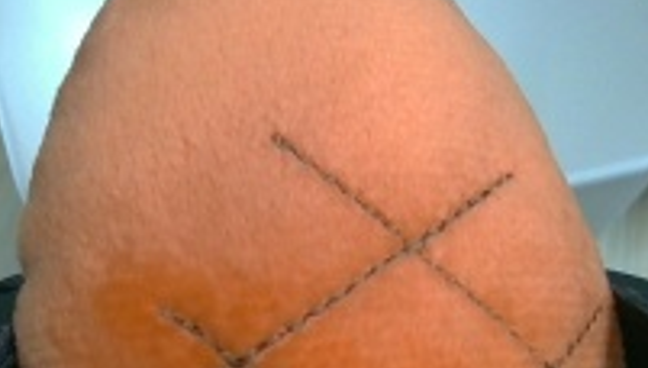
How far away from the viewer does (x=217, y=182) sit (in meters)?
0.068

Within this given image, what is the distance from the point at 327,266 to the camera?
67 mm

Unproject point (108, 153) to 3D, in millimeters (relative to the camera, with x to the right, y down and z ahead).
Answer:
(-22, -3, 71)

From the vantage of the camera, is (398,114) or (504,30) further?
(504,30)

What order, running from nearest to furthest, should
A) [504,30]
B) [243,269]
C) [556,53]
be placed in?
[243,269] < [556,53] < [504,30]

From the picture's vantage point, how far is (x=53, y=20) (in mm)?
331

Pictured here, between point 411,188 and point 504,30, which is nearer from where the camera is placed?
point 411,188

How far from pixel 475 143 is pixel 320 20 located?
0.81 inches

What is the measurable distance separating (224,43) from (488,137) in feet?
0.097

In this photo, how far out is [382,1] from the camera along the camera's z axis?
80 mm

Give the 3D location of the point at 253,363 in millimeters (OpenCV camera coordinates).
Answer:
(-7, 17, 64)

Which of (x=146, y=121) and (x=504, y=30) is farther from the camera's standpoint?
(x=504, y=30)

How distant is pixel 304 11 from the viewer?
0.077 meters

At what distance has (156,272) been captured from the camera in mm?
66

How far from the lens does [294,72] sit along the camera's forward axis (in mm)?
72

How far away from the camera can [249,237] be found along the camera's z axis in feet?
0.219

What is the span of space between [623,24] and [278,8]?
0.201 m

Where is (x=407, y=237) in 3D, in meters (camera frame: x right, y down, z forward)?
(0.008, 0.005, 0.070)

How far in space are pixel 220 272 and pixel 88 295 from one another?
0.045 ft

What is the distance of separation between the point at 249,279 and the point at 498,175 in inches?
1.13

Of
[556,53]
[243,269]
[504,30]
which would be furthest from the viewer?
[504,30]

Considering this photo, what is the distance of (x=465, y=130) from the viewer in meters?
0.075
